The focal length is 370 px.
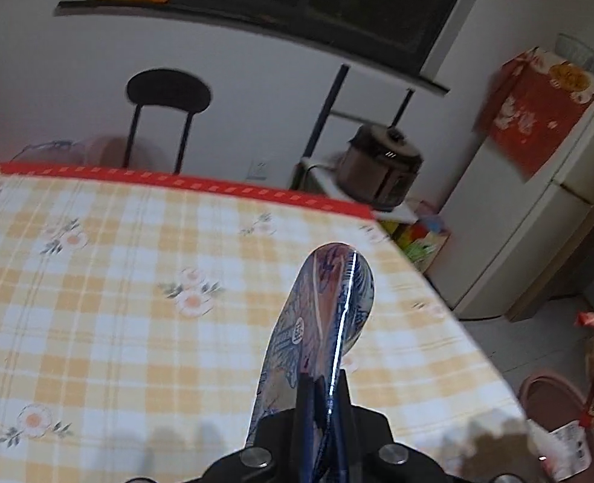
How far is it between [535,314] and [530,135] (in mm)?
1348

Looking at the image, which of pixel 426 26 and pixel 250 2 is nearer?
pixel 250 2

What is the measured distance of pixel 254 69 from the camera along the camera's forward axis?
1.24 metres

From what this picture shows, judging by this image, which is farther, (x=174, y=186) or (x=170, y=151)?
(x=170, y=151)

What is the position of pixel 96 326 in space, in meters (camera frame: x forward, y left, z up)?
(0.321, 0.198, -0.077)

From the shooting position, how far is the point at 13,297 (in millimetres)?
306

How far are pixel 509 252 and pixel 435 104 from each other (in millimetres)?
753

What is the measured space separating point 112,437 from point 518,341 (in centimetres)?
214.1

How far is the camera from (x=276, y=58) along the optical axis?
1237mm

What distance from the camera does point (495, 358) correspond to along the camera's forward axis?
161.7 centimetres

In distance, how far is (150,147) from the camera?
1301mm

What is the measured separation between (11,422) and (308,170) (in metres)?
1.37

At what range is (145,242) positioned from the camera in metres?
0.43

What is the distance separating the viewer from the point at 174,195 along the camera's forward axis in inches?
20.77

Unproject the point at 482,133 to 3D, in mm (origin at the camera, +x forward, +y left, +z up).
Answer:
(1709, -941, 586)

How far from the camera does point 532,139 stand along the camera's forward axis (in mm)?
1347

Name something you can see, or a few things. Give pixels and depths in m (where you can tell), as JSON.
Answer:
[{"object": "bin", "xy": [543, 388], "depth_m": 0.536}, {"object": "black chair", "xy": [167, 100], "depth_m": 0.935}, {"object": "checked table", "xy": [17, 298], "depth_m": 0.306}, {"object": "crushed blue drink can", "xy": [324, 316]}]

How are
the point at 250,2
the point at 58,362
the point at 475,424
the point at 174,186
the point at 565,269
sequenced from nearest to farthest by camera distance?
1. the point at 58,362
2. the point at 475,424
3. the point at 174,186
4. the point at 250,2
5. the point at 565,269
